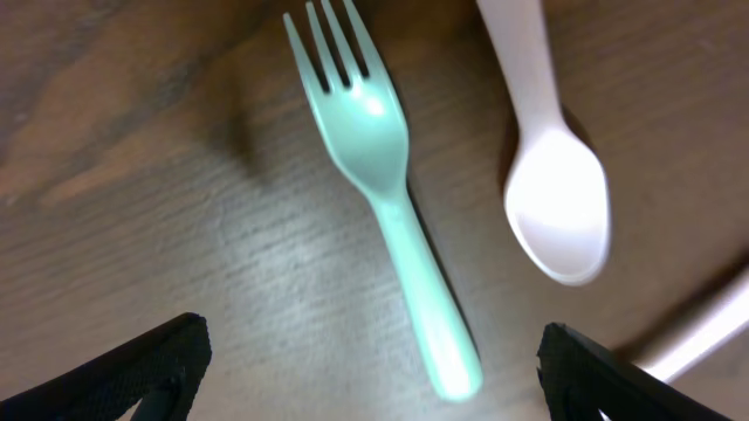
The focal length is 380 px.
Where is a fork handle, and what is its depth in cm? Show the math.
Location: (446, 344)
Edges: (407, 303), (446, 287)
Size in pixels = √((446 - 407)² + (303 - 287)²) = 42 px
Actual size ≈ 1.6 cm
Distance = focal length × actual size / size in pixels = 380 × 1.6 / 42 = 14.5 cm
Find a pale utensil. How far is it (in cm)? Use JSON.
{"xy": [357, 111], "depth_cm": 11.7}
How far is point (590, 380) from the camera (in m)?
0.074
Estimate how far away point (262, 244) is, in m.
0.136
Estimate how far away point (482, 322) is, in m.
0.155
